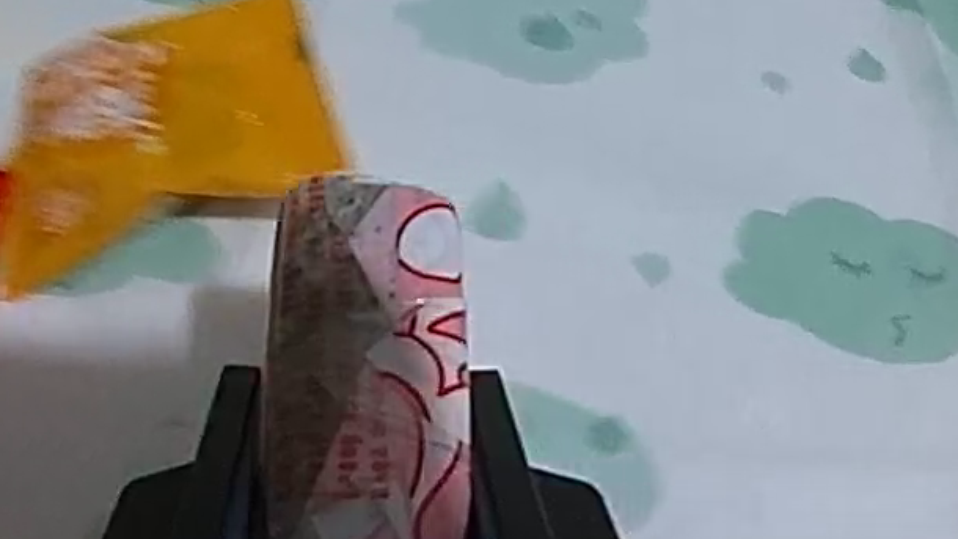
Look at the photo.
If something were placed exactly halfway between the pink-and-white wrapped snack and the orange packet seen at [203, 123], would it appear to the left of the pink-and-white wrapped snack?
Yes.
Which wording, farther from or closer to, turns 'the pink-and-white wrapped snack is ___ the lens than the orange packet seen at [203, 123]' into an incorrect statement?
Farther from.
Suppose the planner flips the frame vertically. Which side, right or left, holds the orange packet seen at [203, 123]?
Left.
